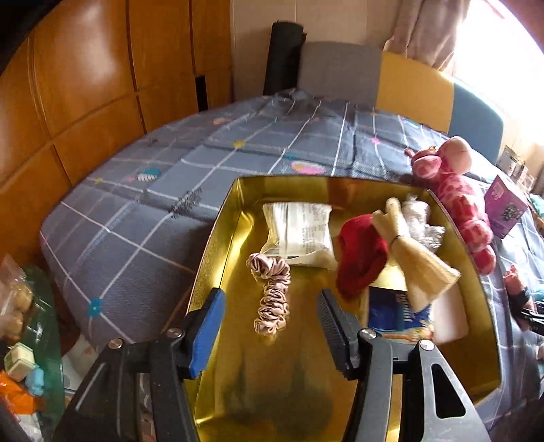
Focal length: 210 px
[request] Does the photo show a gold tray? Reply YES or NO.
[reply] YES
